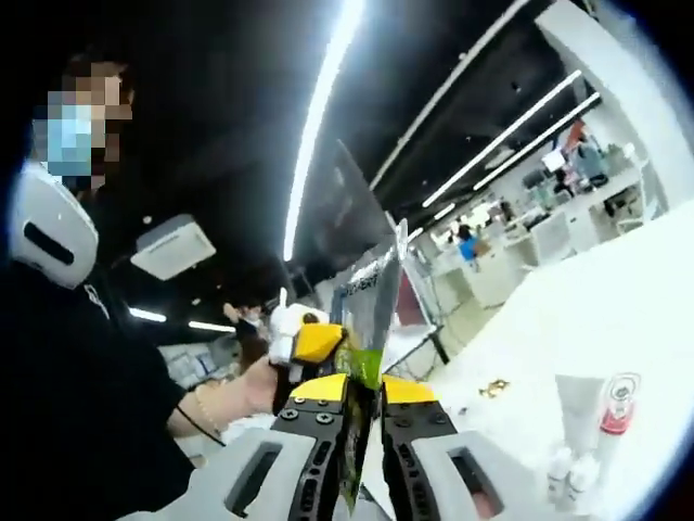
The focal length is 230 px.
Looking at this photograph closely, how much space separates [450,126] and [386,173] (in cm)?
138.9

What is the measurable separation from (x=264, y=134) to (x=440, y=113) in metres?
2.36

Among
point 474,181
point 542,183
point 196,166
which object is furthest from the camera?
point 474,181

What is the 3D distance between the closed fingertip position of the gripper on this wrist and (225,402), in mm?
258

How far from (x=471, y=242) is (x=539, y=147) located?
372.6 cm

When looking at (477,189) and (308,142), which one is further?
(477,189)

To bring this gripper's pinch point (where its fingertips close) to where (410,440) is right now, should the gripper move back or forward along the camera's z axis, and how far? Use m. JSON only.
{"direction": "back", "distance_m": 0.069}

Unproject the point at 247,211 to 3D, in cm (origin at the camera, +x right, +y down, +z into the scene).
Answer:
(-152.9, -78.0, 275.3)

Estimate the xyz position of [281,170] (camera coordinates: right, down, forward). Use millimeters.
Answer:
(-949, -1171, 2438)

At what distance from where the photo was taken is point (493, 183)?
441.9cm

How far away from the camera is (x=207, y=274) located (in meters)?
3.47

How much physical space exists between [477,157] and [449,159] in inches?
31.70

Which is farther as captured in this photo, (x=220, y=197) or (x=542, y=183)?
(x=542, y=183)

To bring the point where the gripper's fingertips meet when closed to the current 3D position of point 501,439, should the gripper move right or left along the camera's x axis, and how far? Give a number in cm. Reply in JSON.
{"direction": "right", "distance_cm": 23.4}

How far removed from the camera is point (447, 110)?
2.44 metres

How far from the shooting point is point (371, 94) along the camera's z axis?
6.439 ft

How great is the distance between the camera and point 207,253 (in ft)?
8.24

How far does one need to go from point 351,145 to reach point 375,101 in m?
0.75

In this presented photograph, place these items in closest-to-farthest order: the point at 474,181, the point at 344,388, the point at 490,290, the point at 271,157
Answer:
1. the point at 344,388
2. the point at 271,157
3. the point at 490,290
4. the point at 474,181

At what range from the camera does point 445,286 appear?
3.63m

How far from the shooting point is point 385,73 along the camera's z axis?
1703 millimetres

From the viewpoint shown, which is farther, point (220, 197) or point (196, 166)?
point (220, 197)

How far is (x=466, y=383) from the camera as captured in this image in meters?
0.50

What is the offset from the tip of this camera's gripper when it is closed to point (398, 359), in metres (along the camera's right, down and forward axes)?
(0.105, 0.224, 0.525)

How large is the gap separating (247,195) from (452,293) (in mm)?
3422

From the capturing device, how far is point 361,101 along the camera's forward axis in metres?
2.01

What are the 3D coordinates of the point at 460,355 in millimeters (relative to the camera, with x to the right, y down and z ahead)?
(339, 295, 683)
